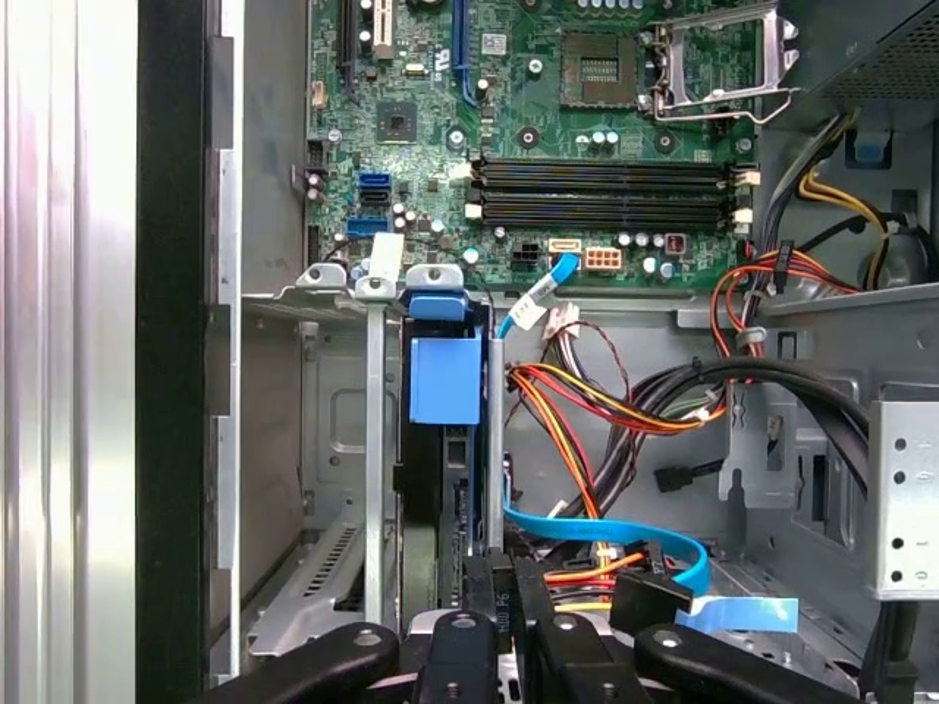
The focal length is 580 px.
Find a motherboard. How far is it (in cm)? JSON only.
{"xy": [487, 131], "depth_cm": 31.3}
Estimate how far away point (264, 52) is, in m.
0.255
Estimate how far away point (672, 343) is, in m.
0.328
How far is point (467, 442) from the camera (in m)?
0.181
